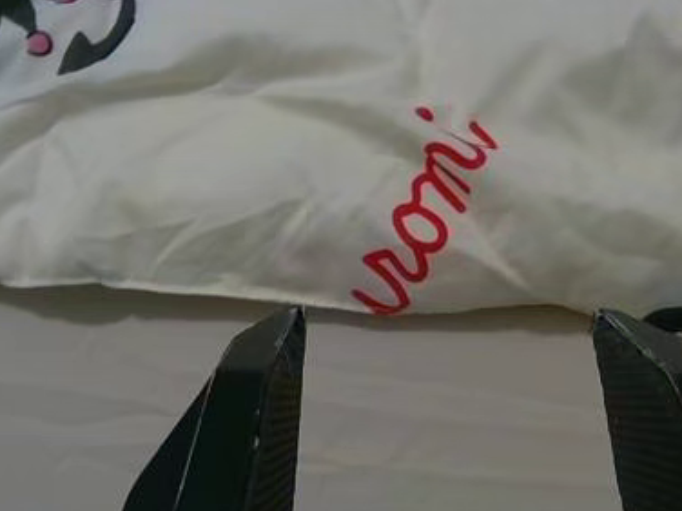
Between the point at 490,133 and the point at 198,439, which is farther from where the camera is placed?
the point at 490,133

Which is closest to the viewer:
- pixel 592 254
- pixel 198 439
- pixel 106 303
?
pixel 198 439

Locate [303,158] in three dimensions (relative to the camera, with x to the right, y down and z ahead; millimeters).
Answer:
(-13, -35, 269)

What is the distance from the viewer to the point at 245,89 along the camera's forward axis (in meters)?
0.281

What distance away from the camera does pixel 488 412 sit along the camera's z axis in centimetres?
27.2

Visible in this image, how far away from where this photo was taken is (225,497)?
73 millimetres

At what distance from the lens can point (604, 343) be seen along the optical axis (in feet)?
0.354

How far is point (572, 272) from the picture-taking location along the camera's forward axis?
25.3cm

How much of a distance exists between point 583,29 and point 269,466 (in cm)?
22.4

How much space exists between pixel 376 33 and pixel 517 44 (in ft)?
0.173

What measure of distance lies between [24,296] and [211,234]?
9.2 centimetres

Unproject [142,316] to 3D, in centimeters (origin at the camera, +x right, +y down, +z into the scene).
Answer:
(-7.7, 2.4, 29.8)

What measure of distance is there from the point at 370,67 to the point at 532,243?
0.287ft

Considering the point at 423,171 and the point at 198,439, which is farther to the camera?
the point at 423,171

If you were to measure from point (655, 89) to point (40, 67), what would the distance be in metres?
0.238

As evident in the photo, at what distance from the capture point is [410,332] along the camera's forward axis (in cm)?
28.4

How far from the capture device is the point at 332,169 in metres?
0.266

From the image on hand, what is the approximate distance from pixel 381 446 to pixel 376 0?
0.551ft

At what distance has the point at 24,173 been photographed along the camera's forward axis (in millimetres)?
290

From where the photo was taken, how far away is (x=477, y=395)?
274 mm

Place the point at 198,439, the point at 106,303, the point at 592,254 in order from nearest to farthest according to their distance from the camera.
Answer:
the point at 198,439
the point at 592,254
the point at 106,303

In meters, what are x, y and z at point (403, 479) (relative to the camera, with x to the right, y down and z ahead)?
(0.023, 0.081, 0.269)

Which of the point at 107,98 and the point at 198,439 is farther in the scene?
the point at 107,98
